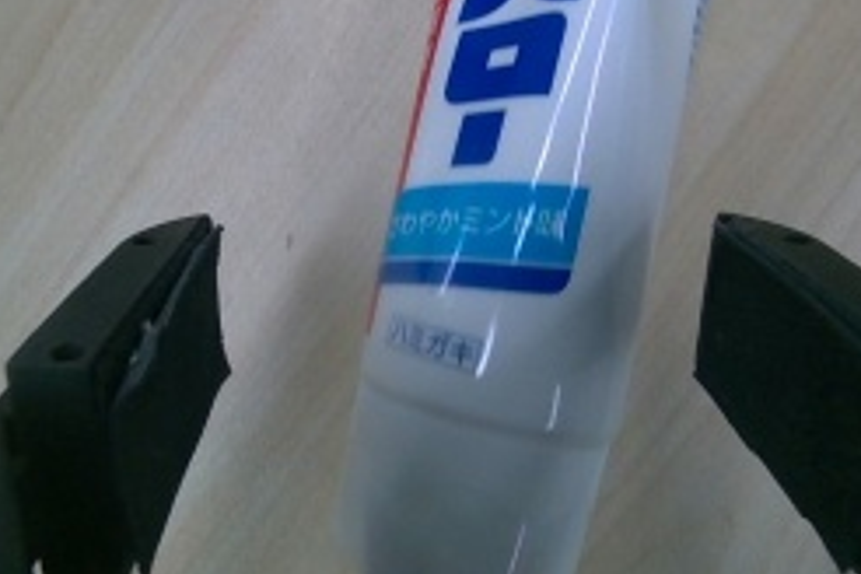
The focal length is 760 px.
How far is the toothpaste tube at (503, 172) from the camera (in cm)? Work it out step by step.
Actual size ≈ 3.6 cm
Edge pixels: (407, 147), (657, 214)
Size in pixels = sqrt((657 - 407)^2 + (214 - 147)^2) = 259 px
Depth = focal length * actual size / size in pixels = 760 * 3.6 / 259 = 10.6 cm
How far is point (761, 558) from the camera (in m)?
0.139
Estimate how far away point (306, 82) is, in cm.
14.3
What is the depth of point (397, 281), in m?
0.108
